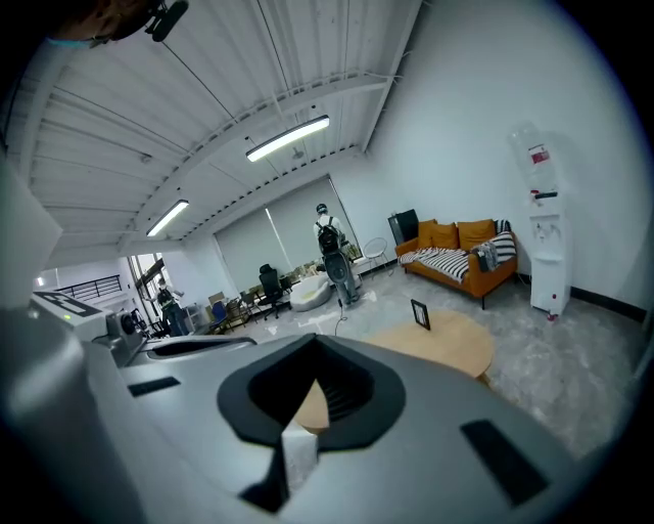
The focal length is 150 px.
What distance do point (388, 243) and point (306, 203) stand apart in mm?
2113

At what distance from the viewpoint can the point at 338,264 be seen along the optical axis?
2.293 metres

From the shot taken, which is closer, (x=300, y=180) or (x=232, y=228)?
(x=300, y=180)

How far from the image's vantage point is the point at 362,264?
3.407 metres

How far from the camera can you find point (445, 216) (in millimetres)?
1773

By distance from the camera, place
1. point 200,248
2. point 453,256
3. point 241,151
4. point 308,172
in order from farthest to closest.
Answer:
point 200,248 > point 308,172 > point 241,151 > point 453,256

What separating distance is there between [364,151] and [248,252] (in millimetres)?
3717

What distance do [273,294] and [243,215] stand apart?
207.9 centimetres

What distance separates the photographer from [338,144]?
2782 millimetres

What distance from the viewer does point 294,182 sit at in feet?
10.925

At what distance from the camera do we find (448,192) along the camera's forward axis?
5.036ft

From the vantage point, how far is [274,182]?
3.291 metres

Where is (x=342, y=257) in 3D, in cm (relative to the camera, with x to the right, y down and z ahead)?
(35.0, -6.8, 226.2)

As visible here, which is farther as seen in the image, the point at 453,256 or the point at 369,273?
the point at 369,273

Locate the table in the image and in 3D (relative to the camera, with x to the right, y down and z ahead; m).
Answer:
[439, 343], at (0.550, 0.370, 0.552)

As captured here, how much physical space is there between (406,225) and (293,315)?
8.852 ft

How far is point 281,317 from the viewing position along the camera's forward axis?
306.9 centimetres

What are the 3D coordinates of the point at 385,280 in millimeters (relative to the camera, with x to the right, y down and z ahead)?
(1209, 343, 2667)
